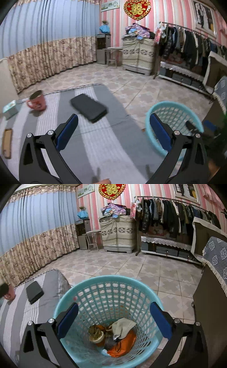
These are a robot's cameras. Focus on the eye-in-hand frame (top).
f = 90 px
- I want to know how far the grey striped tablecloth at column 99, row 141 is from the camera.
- The depth is 199 millimetres.
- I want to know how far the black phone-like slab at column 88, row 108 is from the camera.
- The depth is 290 millimetres.
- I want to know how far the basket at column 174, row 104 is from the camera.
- The depth is 297 millimetres.
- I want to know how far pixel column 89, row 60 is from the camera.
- The depth is 2724 millimetres.
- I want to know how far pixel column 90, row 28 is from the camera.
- The depth is 2227 millimetres.
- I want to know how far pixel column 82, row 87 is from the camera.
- The depth is 434 millimetres.
